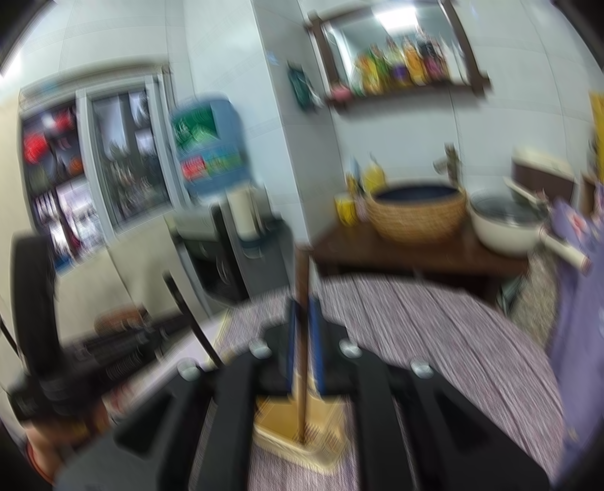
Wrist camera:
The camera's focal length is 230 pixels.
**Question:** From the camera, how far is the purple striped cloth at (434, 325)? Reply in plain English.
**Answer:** It's roughly 37.8 centimetres from the lens.

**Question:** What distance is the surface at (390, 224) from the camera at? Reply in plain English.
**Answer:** Estimated at 68.1 centimetres.

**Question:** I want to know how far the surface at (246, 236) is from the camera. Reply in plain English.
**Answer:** The camera is 78.0 centimetres from the surface at (246, 236).

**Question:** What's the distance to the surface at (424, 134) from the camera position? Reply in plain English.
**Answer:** That's 82.5 centimetres.

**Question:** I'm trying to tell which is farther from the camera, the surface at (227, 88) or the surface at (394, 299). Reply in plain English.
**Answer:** It's the surface at (227, 88).

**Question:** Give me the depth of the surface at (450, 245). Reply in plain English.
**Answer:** About 62.9 centimetres from the camera.

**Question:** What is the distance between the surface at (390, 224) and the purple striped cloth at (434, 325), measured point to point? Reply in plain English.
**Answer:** approx 37.5 centimetres

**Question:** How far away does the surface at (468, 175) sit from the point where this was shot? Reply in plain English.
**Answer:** Around 78.3 centimetres.

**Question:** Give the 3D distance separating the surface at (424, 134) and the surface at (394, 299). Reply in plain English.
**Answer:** 76.2 centimetres or so.

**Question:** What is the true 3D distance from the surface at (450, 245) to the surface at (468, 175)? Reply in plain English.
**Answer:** Approximately 41.9 centimetres.

